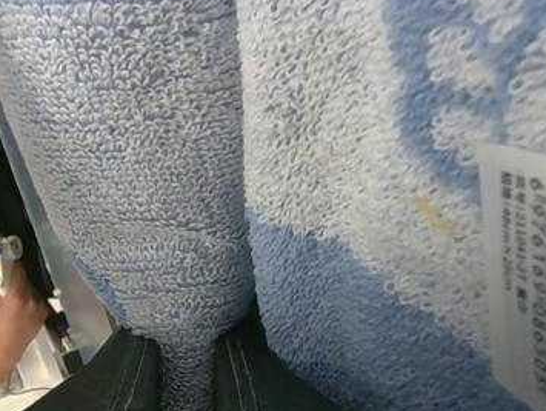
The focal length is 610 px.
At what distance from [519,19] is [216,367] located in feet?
0.245

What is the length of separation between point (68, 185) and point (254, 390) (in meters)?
0.048

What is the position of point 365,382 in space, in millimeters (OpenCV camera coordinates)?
(15, 29, 102)

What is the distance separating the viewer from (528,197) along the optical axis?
0.070 metres

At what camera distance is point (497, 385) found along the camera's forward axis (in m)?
0.084

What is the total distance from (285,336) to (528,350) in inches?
1.80

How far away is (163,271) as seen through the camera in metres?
0.111

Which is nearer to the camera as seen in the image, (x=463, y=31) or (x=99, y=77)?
(x=463, y=31)

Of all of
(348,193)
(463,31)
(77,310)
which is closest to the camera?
(463,31)

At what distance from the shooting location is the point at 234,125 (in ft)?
0.332

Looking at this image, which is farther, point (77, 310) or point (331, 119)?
point (77, 310)

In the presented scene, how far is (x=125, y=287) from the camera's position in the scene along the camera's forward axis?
112 mm

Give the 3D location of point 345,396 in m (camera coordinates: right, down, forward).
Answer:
(0.012, 0.033, 0.106)

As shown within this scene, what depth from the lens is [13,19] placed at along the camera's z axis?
0.091m

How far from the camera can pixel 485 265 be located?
0.078 meters

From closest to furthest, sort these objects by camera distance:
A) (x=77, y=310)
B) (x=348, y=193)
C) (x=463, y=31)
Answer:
(x=463, y=31) → (x=348, y=193) → (x=77, y=310)

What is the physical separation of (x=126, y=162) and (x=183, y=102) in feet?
0.047

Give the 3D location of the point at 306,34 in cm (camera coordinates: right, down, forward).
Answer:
(0.4, -2.3, 8.5)

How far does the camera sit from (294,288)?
0.107 m

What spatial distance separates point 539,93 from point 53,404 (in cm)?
7.2

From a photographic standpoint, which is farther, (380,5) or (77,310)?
(77,310)

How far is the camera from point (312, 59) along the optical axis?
87mm

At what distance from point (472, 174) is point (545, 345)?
0.071ft
